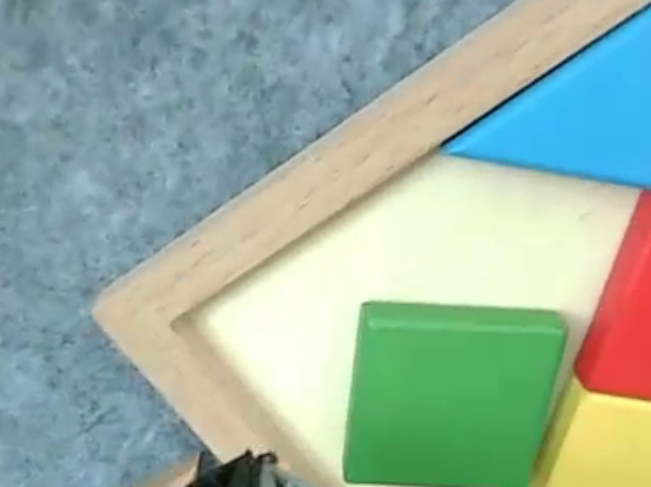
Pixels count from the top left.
Which is safer from a crop that removes the bottom part of the photo, the light blue triangle or the green square?
[1] the green square [2] the light blue triangle
[2]
To fix the centring error on the light blue triangle, should the camera be rotated right or left?
[1] right [2] left
[1]
Bucketing x into two bins where bin 0 is the right half, which does the light blue triangle fall in, column 0 or column 1?
[1] column 1 [2] column 0
[2]
If the robot must leave behind whichever item appears nearer the bottom of the photo, which of the green square or the light blue triangle does it take?
[1] the green square [2] the light blue triangle
[2]
After a vertical flip (top swapped with bottom), which half of the image would the green square be in, left or right?
[1] left [2] right
[2]
